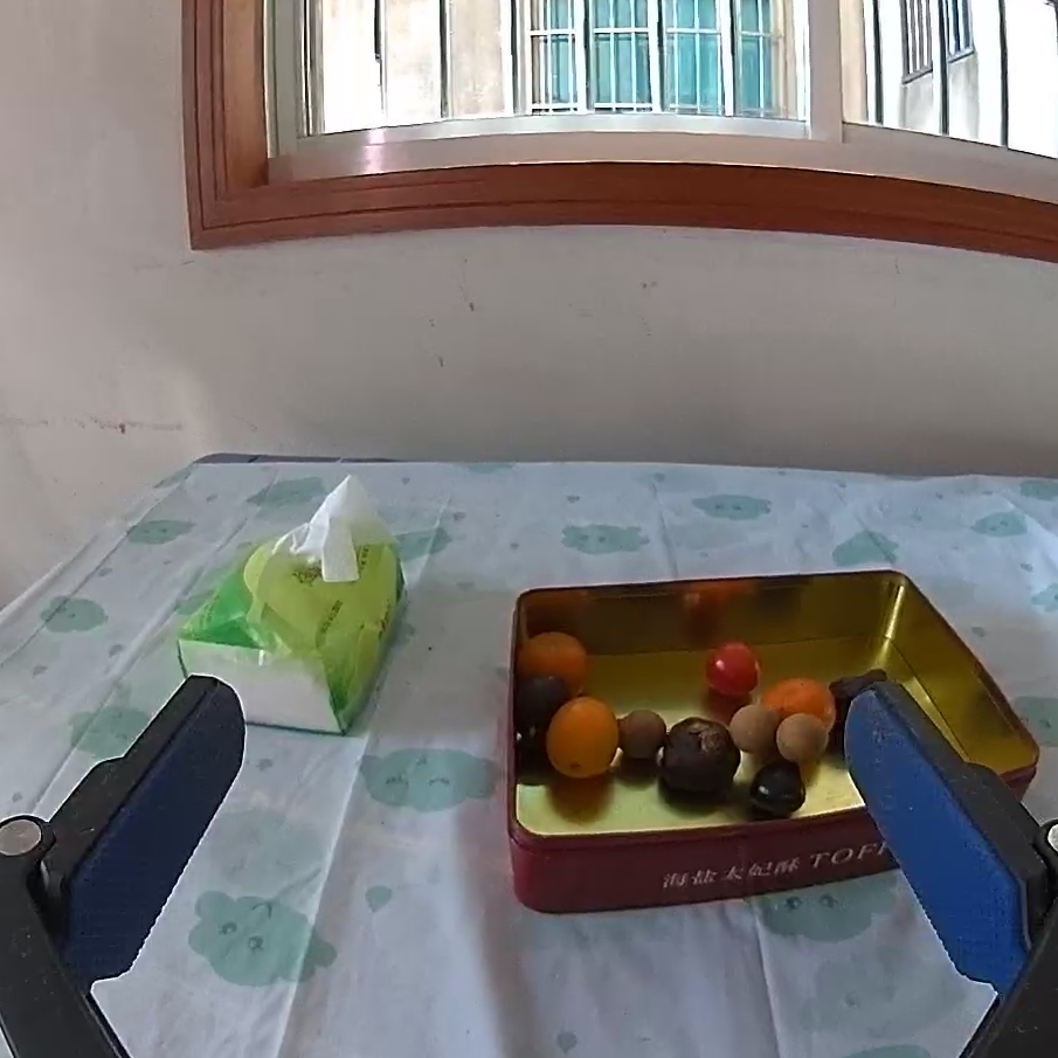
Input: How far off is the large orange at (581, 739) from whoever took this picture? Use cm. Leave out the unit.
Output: 31.6
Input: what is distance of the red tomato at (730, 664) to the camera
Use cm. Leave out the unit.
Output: 36.7
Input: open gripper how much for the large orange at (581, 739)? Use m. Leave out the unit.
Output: 0.034
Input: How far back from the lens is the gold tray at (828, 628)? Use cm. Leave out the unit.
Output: 41.0
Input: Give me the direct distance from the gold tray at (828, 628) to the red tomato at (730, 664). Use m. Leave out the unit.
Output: 0.086
